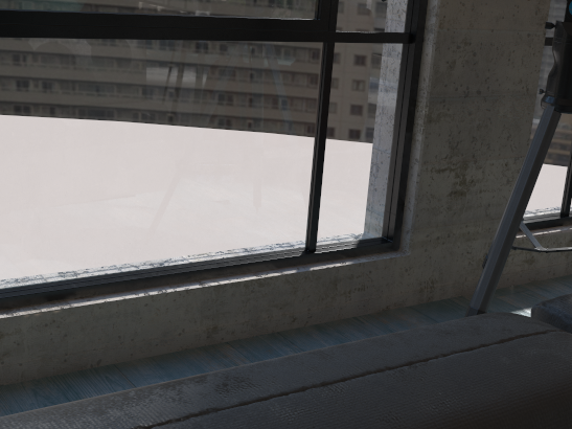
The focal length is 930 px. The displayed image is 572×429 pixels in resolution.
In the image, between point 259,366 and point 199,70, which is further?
point 199,70

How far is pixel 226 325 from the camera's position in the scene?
2489mm

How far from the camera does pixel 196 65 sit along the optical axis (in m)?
2.30

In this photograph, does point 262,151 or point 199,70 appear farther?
point 262,151

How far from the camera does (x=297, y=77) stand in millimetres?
2473

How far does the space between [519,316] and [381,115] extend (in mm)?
1719

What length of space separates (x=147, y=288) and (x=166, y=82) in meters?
0.52

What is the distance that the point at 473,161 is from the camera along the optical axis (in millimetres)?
2823

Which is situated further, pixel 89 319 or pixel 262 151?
pixel 262 151

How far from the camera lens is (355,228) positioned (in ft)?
8.97

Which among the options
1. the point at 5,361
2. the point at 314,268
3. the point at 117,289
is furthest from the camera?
the point at 314,268

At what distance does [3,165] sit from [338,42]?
940 mm

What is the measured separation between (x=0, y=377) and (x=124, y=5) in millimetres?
905

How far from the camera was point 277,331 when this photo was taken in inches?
102

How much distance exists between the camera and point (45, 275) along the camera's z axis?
225cm

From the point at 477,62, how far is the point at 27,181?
134 centimetres

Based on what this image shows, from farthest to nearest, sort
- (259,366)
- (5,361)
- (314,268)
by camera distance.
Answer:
1. (314,268)
2. (5,361)
3. (259,366)

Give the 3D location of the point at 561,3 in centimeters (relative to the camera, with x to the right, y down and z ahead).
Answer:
(89, -68, 294)

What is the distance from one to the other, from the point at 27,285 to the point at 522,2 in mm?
1631

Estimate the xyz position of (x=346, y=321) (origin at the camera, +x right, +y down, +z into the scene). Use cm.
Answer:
(18, 31, 270)

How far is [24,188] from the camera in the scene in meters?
2.16

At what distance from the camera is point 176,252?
2.42 metres

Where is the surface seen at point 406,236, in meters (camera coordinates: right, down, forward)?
(0.36, 0.07, 2.79)
